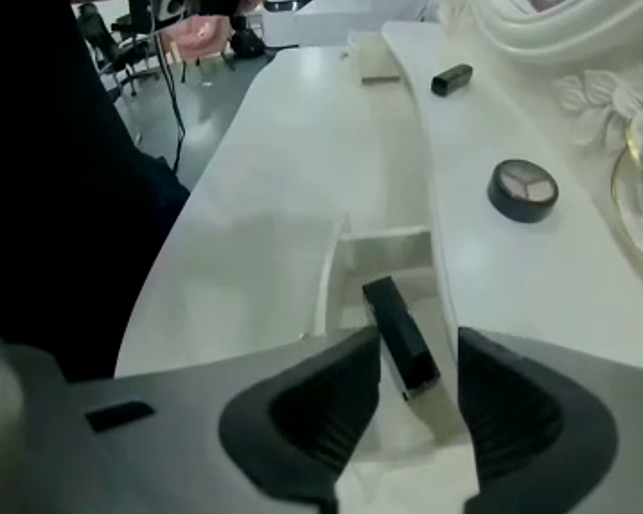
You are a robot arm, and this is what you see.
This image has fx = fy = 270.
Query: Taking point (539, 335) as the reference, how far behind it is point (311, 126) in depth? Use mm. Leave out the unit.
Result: 262
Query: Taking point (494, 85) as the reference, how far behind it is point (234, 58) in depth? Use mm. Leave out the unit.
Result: 1710
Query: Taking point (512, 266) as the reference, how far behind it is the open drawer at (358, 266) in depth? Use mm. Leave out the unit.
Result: 82
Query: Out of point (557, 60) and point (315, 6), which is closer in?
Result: point (557, 60)
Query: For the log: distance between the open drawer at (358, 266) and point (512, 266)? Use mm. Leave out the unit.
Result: 116
